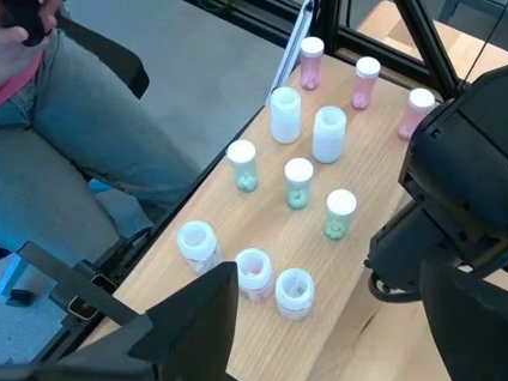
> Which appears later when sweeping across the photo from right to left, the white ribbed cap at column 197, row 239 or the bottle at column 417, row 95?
the white ribbed cap
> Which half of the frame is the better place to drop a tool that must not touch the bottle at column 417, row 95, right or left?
left
